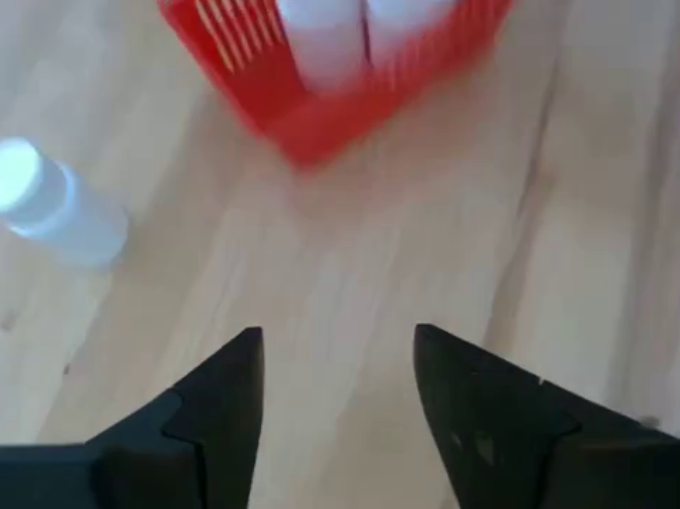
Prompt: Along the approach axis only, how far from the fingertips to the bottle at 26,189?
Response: 0.093 meters

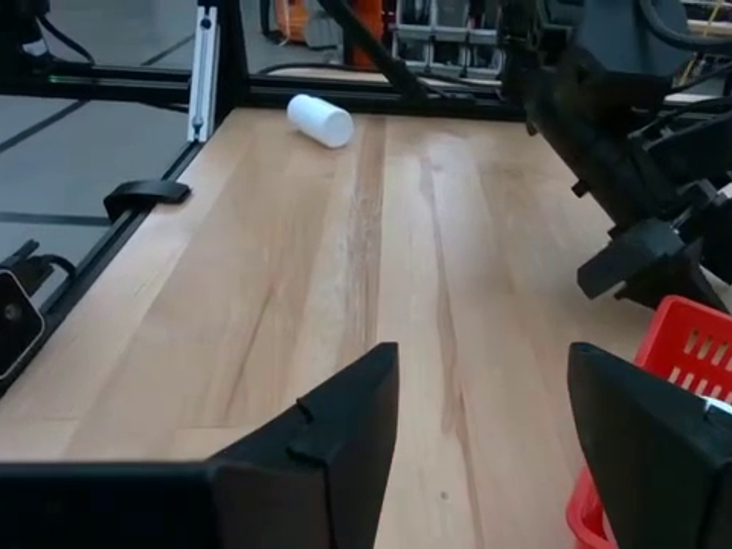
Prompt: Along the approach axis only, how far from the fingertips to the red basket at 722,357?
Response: 0.127 meters

